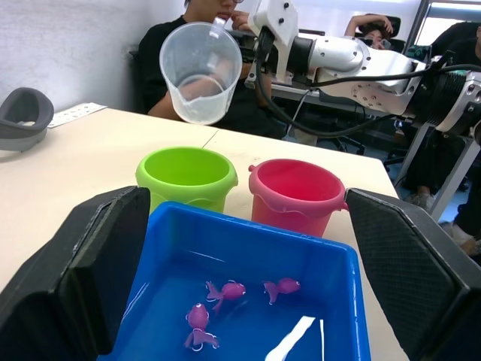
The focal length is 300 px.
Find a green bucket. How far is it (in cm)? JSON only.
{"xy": [204, 168], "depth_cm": 40.1}
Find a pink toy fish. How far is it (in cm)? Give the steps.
Pixel: (286, 286)
Opposite edges: (268, 293), (297, 281)
Size in pixels = √((297 - 268)² + (293 - 281)²) = 31 px
Real size ≈ 3.1 cm
Distance from the camera = focal length · real size / size in pixels = 300 · 3.1 / 31 = 30.0 cm
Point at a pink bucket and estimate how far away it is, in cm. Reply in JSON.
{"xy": [288, 201], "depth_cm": 31.6}
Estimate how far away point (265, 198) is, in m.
0.33
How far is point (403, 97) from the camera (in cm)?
32.2
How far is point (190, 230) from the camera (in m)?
0.30
